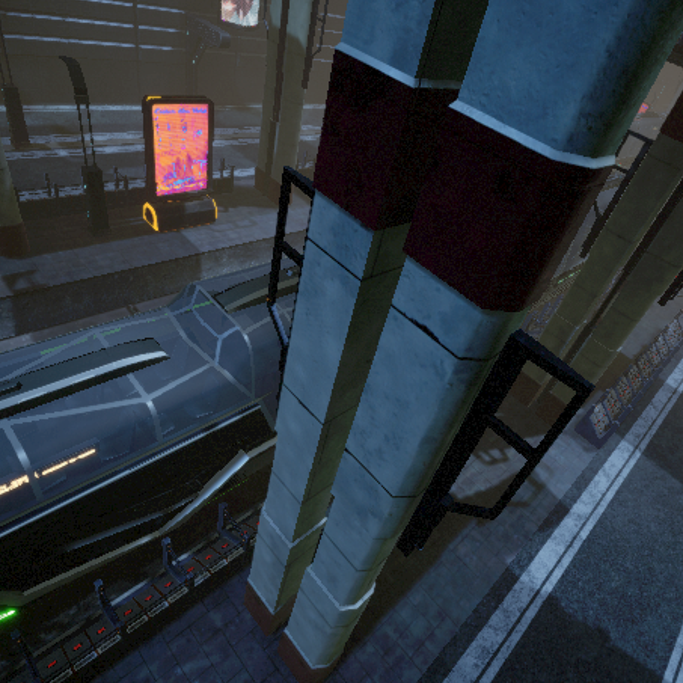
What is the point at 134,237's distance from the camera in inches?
751

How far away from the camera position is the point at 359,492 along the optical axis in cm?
546

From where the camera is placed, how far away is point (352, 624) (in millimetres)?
7638

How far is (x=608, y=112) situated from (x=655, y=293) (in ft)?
37.5

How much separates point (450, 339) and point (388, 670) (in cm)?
888

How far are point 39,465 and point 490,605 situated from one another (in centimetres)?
950

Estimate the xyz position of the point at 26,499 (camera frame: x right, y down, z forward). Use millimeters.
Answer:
(-4999, 2538, 8474)

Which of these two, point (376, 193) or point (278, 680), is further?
point (278, 680)

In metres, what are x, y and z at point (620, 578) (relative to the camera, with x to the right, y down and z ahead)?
(7.28, 6.15, 11.91)

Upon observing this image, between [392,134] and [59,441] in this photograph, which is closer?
[392,134]

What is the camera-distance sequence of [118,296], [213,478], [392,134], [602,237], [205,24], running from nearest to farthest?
[392,134] < [213,478] < [602,237] < [118,296] < [205,24]

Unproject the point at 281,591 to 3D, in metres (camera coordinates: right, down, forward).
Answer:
(-0.98, 4.30, 8.58)

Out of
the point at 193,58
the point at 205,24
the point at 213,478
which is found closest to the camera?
the point at 213,478

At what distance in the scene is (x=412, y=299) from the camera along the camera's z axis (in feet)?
12.7

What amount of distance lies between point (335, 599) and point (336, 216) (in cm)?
553

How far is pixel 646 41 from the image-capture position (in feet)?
7.42

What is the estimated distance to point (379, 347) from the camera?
4364 millimetres

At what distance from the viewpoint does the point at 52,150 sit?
22.9m

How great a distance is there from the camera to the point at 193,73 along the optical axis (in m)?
29.0

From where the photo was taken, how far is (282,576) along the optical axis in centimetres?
809

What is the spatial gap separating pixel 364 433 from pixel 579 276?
35.5 feet

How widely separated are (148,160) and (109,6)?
13.1 meters

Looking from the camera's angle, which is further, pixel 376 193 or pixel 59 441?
pixel 59 441
